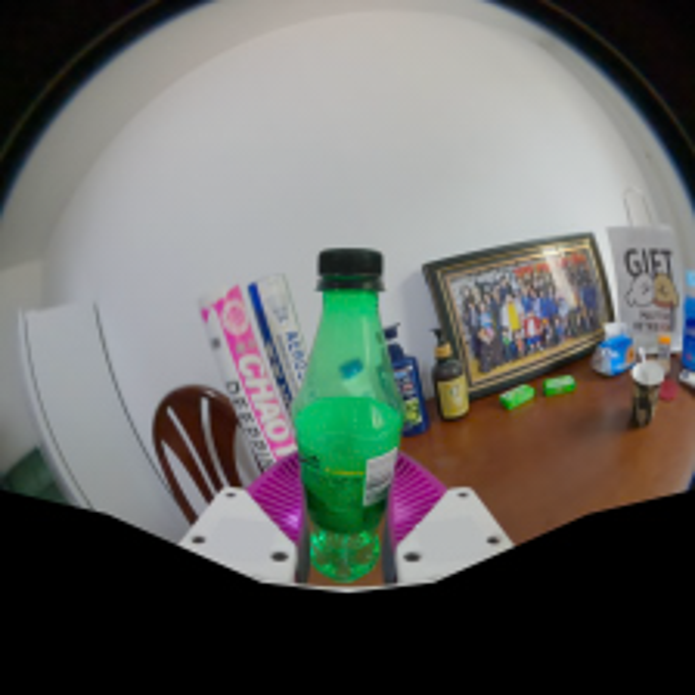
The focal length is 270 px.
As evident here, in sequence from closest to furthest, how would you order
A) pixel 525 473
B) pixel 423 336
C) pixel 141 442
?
pixel 525 473 < pixel 423 336 < pixel 141 442

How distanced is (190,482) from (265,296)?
92.2 cm

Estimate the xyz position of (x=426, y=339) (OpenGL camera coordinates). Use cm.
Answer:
(20.6, 1.8, -69.1)

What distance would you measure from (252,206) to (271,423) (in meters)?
0.609

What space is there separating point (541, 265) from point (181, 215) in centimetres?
110.2

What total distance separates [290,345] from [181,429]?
0.535 m

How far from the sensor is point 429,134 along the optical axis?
566 mm

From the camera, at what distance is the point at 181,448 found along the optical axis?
66.8 cm

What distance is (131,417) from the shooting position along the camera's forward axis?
2.916 feet

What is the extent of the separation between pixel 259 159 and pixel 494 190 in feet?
2.255

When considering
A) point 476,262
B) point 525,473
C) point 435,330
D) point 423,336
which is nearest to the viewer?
point 525,473

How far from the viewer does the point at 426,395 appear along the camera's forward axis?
28.27 inches

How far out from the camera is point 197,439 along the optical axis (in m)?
0.668

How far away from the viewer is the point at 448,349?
55.0 cm

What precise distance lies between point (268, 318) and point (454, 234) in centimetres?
51.7

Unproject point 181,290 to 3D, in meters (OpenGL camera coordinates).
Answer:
(-0.532, 0.180, -0.737)

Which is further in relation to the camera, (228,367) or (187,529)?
(187,529)

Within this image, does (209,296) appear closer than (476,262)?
Yes

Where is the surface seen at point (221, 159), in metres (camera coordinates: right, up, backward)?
(-0.403, 0.597, -0.639)

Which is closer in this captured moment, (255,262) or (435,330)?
(435,330)

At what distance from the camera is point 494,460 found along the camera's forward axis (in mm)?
389

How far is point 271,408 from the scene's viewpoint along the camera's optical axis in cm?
37.2

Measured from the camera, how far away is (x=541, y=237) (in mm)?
545
